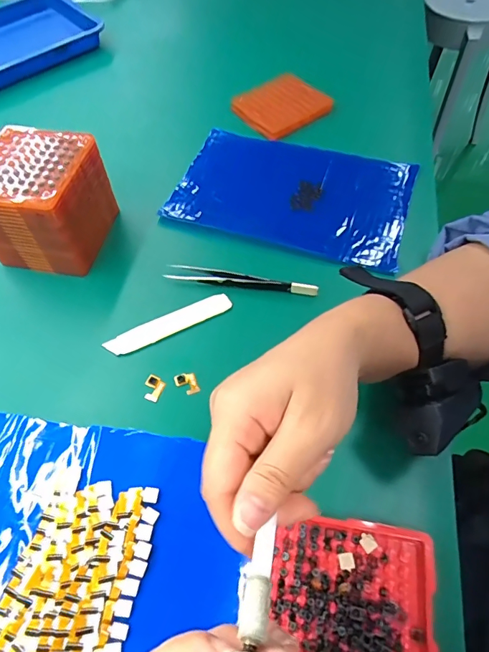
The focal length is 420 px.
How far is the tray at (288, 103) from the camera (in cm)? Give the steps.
Opposite edges: (231, 107), (333, 100)
Physical size across the view: about 11.9 cm
Size in the image = sqrt((333 - 231)^2 + (107 - 100)^2) = 102 px
Depth = focal length * physical size / size in the image = 420 * 11.9 / 102 = 49.0 cm
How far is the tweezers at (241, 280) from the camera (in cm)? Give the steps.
Opposite edges: (164, 274), (318, 292)
Physical size across the view: about 13.0 cm
Size in the image = sqrt((318 - 164)^2 + (292 - 274)^2) = 155 px
Depth = focal length * physical size / size in the image = 420 * 13.0 / 155 = 35.2 cm
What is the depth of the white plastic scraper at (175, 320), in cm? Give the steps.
Opposite edges: (108, 350), (229, 299)
Physical size across the view: about 10.5 cm
Size in the image = sqrt((229 - 108)^2 + (350 - 299)^2) = 131 px
Depth = focal length * physical size / size in the image = 420 * 10.5 / 131 = 33.7 cm
